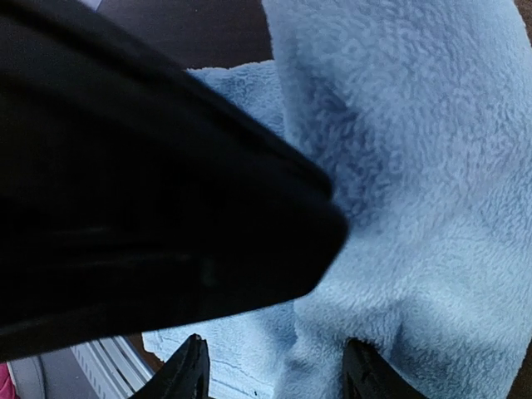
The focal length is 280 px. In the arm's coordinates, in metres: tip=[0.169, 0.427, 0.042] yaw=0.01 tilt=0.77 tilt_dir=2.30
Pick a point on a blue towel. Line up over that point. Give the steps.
Blue towel: pixel (403, 95)
Going straight down, the gripper lands at: (293, 337)
Offset right in the picture ≈ 0.052 m
Offset up in the picture ≈ 0.069 m
Picture right, in the arm's axes = (cos(yaw), sin(yaw)) = (cos(0.01), sin(0.01)) = (1.000, 0.010)
Picture up, in the arm's axes = (-sin(yaw), cos(yaw)) = (-0.010, 1.000)
Move = offset right * picture right + offset up * picture up = 0.052 * (1.000, 0.010) + 0.069 * (-0.010, 1.000) = (0.051, 0.070) m
Goal = tip + move = (0.169, 0.427) + (0.051, 0.070) = (0.220, 0.497) m
Distance to move = sqrt(0.051^2 + 0.070^2) = 0.087 m
Lined up already (within 0.02 m)? 0.087 >= 0.02, so no
